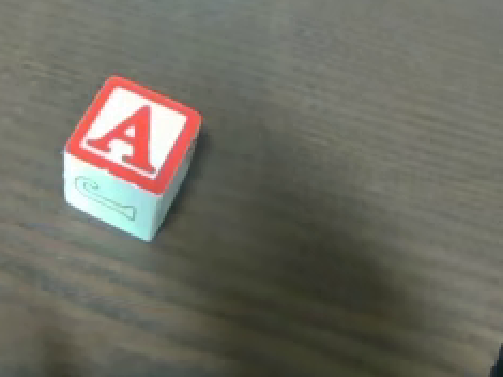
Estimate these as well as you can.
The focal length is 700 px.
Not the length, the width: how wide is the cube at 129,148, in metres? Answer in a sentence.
That'd be about 0.032 m.
